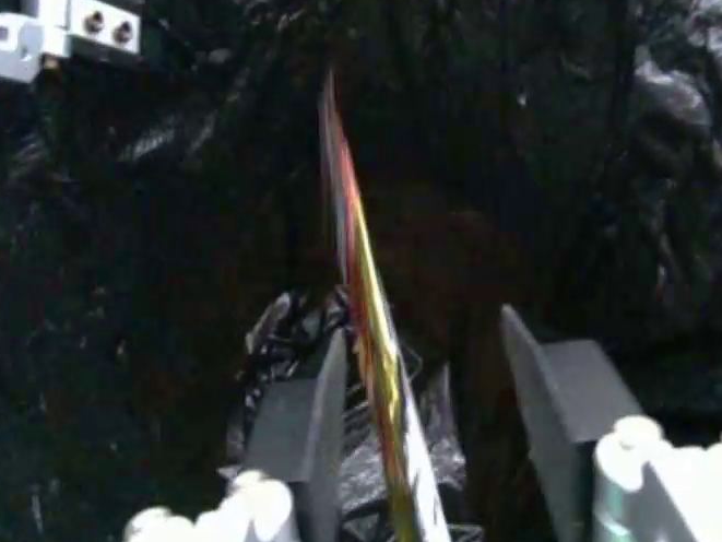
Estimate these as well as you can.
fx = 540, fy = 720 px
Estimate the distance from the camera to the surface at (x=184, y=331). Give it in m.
0.273 meters
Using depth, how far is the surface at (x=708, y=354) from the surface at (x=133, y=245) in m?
0.245 meters
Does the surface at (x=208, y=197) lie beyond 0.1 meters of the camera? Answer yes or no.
yes
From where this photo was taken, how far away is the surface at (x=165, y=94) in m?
0.250 meters
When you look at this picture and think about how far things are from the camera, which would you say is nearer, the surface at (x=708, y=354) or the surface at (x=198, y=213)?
the surface at (x=708, y=354)
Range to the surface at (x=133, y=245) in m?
0.263 meters
